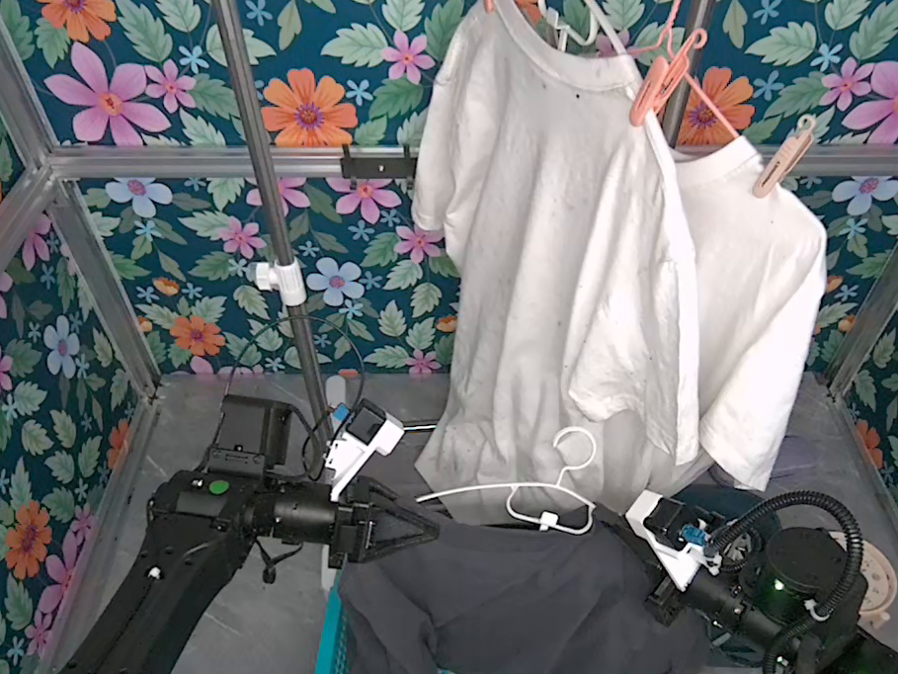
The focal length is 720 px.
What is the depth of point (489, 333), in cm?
92.6
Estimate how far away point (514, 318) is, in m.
0.829
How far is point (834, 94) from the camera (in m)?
0.897
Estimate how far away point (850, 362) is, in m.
1.210
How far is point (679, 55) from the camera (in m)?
0.540
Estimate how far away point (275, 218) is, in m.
0.723
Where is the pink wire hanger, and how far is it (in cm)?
(686, 50), 53.6 cm
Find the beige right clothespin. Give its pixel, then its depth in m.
(797, 142), 0.568 m
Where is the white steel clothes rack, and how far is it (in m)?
(280, 283), 0.778 m
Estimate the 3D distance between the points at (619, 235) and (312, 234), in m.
0.562
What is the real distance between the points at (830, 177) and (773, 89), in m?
0.169
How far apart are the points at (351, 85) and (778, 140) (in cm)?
55.5
